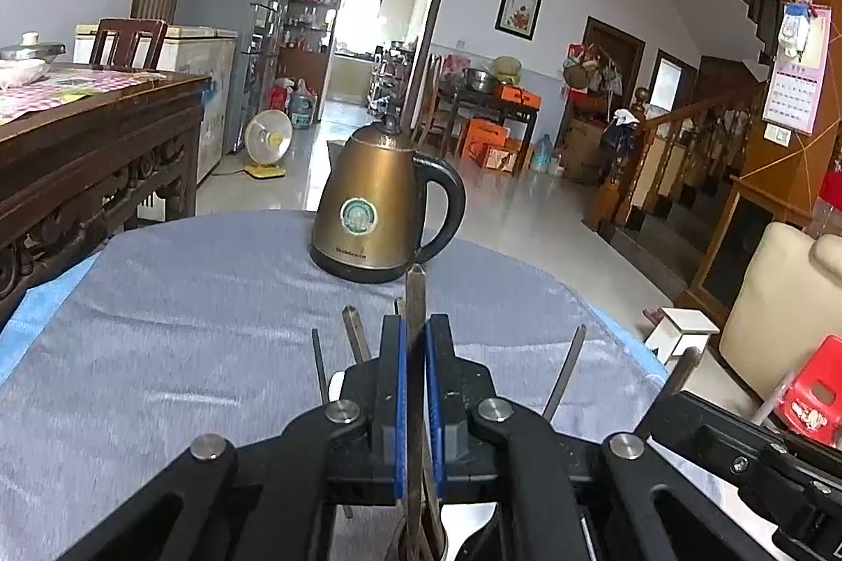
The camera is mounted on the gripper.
more remote of the grey cloth and the brass kettle - The brass kettle.
the brass kettle width across - 0.20 meters.
the dark carved sideboard distance from viewpoint - 0.50 meters.
